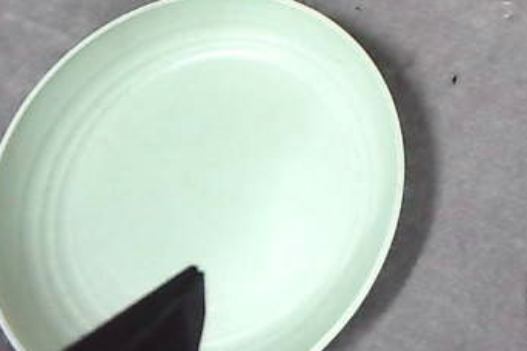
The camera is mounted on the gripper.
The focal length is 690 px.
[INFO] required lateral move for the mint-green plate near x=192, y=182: left
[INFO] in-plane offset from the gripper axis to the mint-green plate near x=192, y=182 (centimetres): 8.5 left; 7.9 down
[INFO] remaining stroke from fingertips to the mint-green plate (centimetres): 20.1
